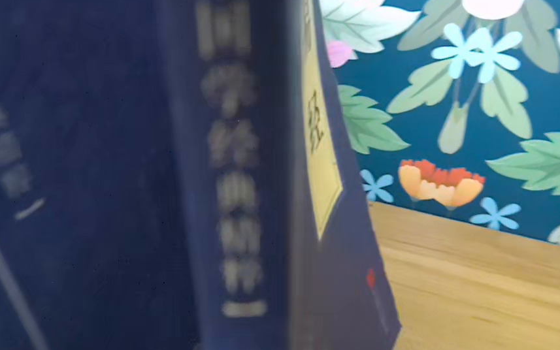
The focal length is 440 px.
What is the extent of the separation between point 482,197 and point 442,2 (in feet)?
0.476

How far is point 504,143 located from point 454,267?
0.445 ft

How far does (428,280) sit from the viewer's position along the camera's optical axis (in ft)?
0.740

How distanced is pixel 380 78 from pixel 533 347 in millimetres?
194

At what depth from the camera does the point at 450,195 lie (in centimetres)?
36.1

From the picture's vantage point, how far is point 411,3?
0.982ft

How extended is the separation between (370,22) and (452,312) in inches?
7.52

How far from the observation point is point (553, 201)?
0.338m

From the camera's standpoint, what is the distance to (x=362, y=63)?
0.330m

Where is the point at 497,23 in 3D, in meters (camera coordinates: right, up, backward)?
(0.139, 0.092, -0.291)

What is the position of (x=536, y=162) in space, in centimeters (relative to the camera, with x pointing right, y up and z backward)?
(18.3, 0.9, -32.8)

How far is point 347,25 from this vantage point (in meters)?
0.319

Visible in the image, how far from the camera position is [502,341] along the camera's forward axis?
20.1 centimetres

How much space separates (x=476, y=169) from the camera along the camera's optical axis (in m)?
0.344

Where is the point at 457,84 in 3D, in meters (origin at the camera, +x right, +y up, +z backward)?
(0.124, 0.060, -0.318)

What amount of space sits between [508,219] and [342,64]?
6.77 inches

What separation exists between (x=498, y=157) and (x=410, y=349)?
0.193 meters

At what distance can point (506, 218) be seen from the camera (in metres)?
0.356
